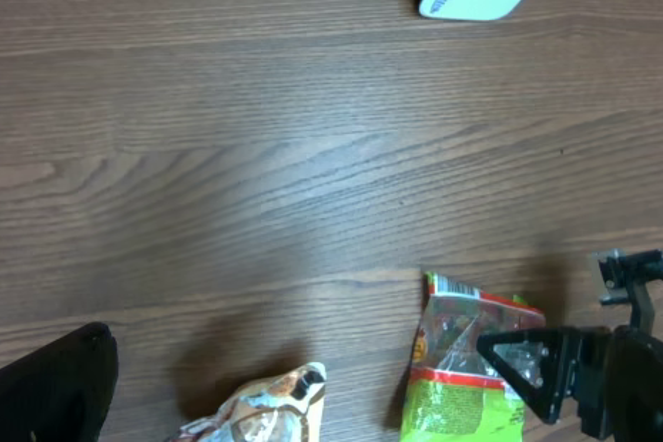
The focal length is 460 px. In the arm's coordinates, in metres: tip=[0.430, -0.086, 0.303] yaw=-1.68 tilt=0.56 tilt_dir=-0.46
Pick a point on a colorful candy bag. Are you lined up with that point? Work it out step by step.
Colorful candy bag: at (464, 407)
Spot straight below the gripper: (277, 248)
Gap right in the image ≈ 0.155 m
Gap up in the image ≈ -0.132 m
Image right, in the arm's axes = (cos(yaw), sin(yaw)) = (cos(-1.68), sin(-1.68)) = (-0.109, -0.994)
Image up, in the arm's axes = (-sin(yaw), cos(yaw)) = (0.994, -0.109)
Move = gap right × image right + gap up × image up = 0.155 × (-0.109, -0.994) + (-0.132) × (0.994, -0.109) = (-0.148, -0.140) m
Goal = tip + move = (0.430, -0.086) + (-0.148, -0.140) = (0.282, -0.226) m
Length of the move = √((-0.148)² + (-0.140)²) = 0.204 m
Lined up (within 0.02 m)? 0.204 ≥ 0.02, so no
